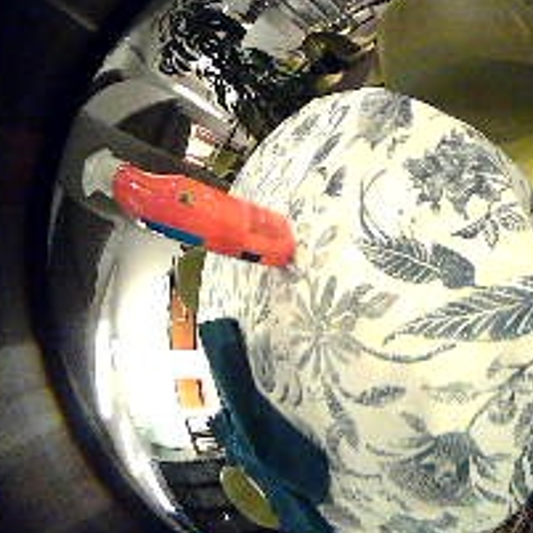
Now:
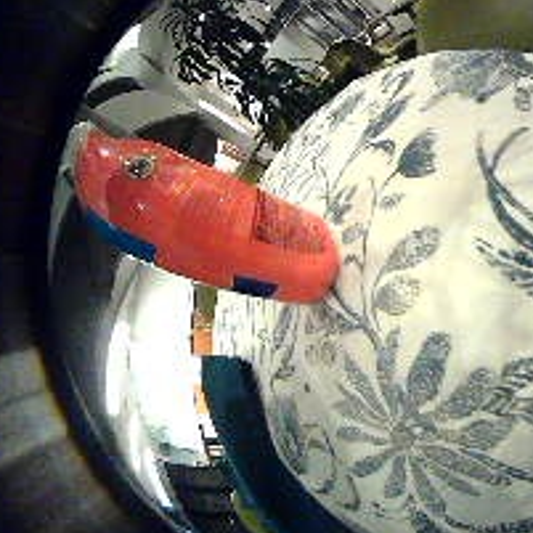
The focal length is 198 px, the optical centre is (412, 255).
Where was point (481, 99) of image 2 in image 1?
[373, 145]
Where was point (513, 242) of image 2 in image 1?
[362, 234]
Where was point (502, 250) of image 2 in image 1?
[358, 237]
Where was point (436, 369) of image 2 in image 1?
[331, 293]
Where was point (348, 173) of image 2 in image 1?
[302, 187]
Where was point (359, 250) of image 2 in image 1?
[305, 237]
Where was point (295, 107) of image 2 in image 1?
[270, 98]
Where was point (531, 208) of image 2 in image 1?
[372, 217]
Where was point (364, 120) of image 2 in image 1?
[315, 144]
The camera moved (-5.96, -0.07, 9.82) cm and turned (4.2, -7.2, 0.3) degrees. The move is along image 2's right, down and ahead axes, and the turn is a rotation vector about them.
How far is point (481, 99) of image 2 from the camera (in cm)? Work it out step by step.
Same point in image 1: (373, 145)
Lens distortion: too large to triangulate
Depth ≈ 10.0 cm
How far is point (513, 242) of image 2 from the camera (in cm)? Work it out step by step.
Same point in image 1: (362, 234)
Lens distortion: too large to triangulate
Depth ≈ 7.2 cm
